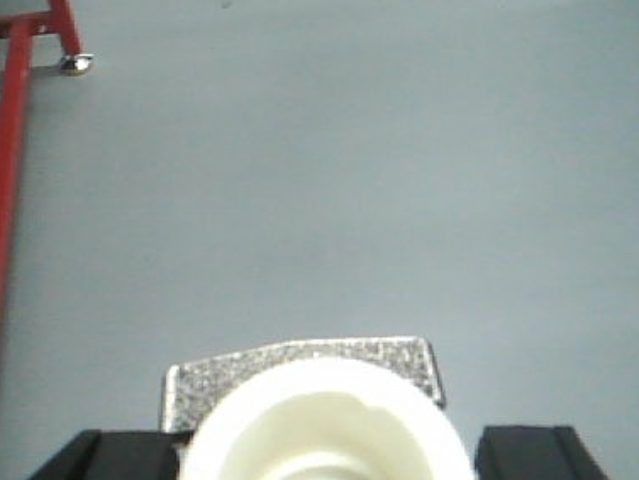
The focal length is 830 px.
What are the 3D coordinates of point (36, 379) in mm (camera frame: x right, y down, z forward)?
(-483, 237, 1426)

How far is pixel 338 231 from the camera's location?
1616 millimetres

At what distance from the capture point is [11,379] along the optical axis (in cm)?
142.3

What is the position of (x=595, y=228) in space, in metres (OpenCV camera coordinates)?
(0.532, -0.023, 1.620)

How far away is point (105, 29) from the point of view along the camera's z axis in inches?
80.76

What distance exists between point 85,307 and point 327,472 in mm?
1410

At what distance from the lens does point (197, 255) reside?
1587 mm

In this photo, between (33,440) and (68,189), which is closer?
(33,440)

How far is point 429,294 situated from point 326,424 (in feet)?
4.421

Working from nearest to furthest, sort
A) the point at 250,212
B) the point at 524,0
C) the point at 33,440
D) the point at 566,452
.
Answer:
the point at 566,452
the point at 33,440
the point at 250,212
the point at 524,0

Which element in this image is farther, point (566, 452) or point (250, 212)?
point (250, 212)

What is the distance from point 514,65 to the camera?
6.353 ft

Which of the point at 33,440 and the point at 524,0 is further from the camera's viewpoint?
the point at 524,0

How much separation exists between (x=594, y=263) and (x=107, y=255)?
91.5 centimetres

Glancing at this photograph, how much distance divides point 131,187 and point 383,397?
157.9 centimetres

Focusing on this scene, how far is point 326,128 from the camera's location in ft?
5.924

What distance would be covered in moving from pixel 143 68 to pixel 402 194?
711mm

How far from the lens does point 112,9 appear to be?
210.9cm

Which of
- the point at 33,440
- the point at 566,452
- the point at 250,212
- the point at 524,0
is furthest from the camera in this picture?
the point at 524,0

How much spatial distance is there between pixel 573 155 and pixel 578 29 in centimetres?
43.4

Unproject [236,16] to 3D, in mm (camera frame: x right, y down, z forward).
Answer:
(-206, -555, 2073)

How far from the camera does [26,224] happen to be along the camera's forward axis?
64.88 inches

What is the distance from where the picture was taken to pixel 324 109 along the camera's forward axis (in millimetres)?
1844
